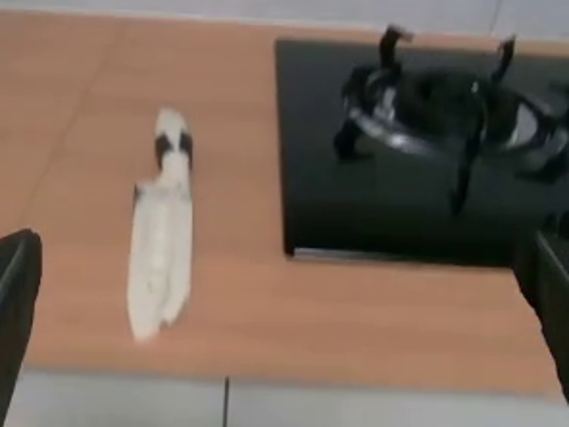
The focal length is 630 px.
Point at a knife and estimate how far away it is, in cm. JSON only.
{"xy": [158, 262], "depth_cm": 38.6}
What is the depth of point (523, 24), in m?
0.831
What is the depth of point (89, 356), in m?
0.374
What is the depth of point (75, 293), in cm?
38.8
